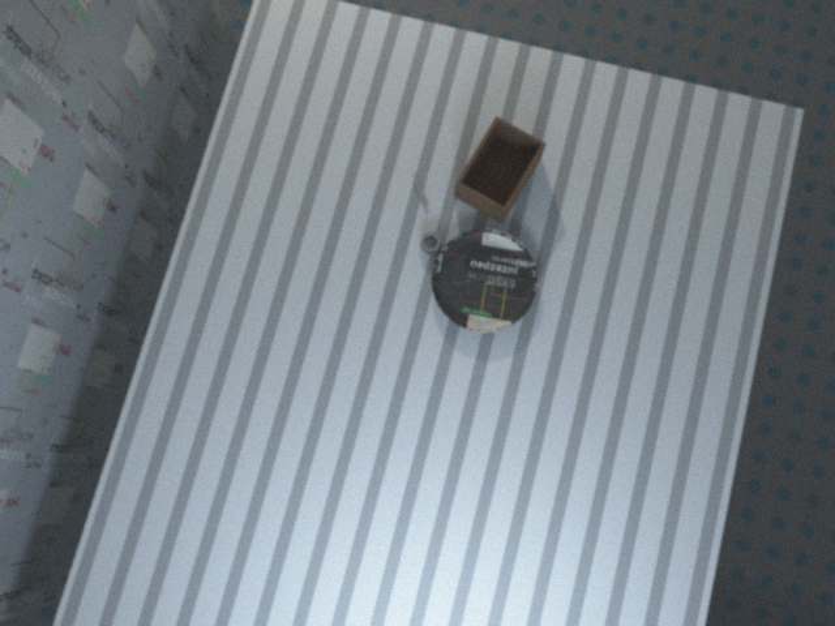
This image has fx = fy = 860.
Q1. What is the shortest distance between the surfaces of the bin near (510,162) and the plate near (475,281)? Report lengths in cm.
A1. 1.6 cm

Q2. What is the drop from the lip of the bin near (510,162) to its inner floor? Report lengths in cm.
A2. 5.0 cm

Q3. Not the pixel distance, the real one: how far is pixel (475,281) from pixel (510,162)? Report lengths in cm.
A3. 17.4 cm

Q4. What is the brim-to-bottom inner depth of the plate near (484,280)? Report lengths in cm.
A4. 1.2 cm

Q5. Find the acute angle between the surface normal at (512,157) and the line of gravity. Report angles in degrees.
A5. 0 degrees

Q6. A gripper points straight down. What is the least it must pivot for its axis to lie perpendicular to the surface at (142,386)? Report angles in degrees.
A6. 0 degrees

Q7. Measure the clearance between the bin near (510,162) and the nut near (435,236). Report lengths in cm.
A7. 6.0 cm

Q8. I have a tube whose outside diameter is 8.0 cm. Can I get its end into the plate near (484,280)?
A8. yes

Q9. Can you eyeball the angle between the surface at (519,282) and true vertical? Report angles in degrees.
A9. 89 degrees

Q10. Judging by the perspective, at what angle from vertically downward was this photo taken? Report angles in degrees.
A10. 11 degrees

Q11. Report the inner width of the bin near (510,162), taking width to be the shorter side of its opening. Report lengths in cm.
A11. 6.6 cm

